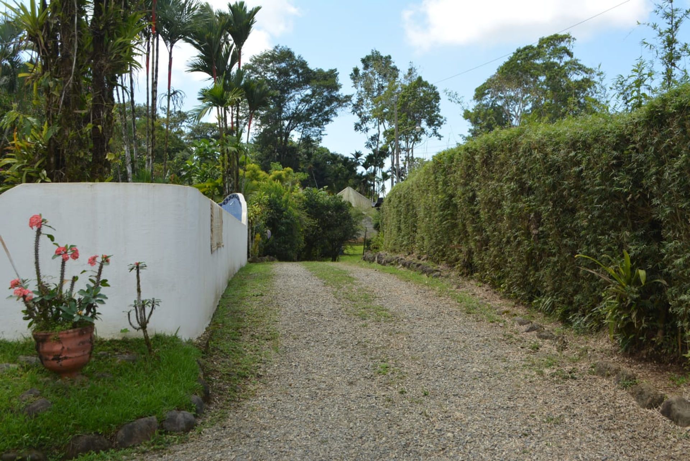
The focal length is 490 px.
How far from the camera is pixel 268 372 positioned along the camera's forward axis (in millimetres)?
4656

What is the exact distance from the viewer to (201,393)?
3.81 metres

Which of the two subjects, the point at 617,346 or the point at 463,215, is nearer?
the point at 617,346

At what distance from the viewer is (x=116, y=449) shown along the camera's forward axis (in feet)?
10.4

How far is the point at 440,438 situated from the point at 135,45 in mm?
5310

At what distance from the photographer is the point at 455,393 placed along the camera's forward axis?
13.6ft

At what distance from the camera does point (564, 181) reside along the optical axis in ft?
18.0

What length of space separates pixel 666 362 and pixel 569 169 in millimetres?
2163

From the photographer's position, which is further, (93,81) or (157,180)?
(157,180)

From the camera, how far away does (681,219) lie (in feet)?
12.9

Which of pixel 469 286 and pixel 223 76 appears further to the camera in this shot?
pixel 223 76

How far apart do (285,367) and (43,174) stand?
9.95 feet

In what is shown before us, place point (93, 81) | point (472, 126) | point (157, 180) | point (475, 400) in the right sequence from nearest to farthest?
point (475, 400), point (93, 81), point (157, 180), point (472, 126)

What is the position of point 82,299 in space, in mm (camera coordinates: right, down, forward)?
(-1919, 509, 3574)

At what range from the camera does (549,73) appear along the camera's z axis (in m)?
28.5

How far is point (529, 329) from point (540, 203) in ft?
5.09

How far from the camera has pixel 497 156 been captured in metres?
7.43

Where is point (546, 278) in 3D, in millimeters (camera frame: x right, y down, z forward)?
(2463, 587, 5969)

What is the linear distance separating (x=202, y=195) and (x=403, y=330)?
291 cm

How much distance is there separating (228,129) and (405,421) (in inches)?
586

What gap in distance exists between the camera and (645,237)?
4.44m

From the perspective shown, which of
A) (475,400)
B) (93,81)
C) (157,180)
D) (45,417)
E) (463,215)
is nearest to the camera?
(45,417)

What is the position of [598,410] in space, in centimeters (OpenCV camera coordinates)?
(194, 138, 374)
